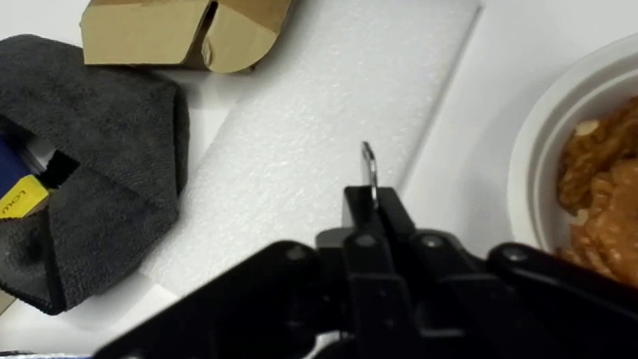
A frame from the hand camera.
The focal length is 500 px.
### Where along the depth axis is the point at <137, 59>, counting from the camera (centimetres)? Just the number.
29.6

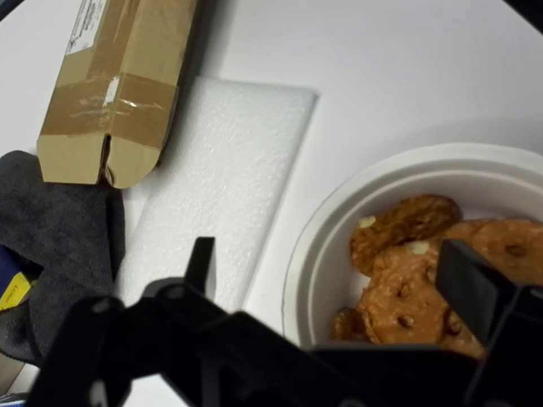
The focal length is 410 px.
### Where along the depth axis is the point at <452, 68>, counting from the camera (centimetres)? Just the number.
27.2

